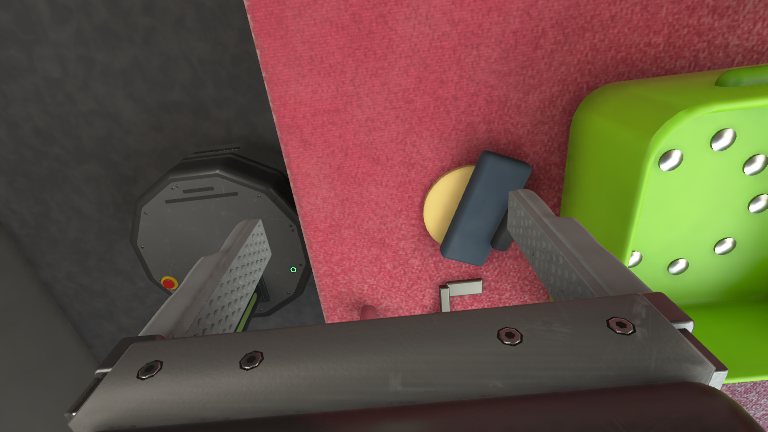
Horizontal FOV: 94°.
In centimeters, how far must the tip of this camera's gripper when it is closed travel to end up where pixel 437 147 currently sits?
20.5

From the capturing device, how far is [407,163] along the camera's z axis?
14.03 inches

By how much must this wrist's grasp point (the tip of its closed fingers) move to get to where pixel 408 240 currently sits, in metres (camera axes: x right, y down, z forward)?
(0.027, 0.024, 0.233)

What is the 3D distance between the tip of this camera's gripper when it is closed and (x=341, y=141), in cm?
20.1

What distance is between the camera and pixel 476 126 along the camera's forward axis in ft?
1.117

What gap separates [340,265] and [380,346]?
0.347 m

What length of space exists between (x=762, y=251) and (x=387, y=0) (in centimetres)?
48.6

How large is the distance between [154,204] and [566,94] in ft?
3.253

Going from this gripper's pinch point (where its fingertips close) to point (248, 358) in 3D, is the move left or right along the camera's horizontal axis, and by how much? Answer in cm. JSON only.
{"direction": "left", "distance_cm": 2.7}

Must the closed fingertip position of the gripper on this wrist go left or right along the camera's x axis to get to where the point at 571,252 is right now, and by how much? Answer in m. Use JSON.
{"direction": "right", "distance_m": 0.058}

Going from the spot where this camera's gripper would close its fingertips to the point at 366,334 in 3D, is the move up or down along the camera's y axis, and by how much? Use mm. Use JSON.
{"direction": "down", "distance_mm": 21}

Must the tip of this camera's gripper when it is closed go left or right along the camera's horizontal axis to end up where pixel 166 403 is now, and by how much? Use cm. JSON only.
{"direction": "left", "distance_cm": 3.9}

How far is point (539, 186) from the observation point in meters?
0.369

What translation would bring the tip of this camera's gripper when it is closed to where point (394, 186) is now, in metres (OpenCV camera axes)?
(0.010, -0.034, 0.203)

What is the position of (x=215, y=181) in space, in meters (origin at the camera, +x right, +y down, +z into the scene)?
(-0.433, -0.089, 0.916)

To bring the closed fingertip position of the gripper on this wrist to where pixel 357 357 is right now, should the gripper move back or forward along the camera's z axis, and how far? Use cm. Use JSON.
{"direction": "back", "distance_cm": 9.6}

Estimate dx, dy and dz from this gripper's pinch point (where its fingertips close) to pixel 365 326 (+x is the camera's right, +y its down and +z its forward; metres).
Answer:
(-0.005, 0.020, -0.089)

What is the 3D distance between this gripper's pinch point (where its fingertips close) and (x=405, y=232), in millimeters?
230

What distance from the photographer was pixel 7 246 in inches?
49.77

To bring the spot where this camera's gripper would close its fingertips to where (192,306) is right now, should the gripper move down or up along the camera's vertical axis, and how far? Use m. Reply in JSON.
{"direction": "down", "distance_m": 0.024}
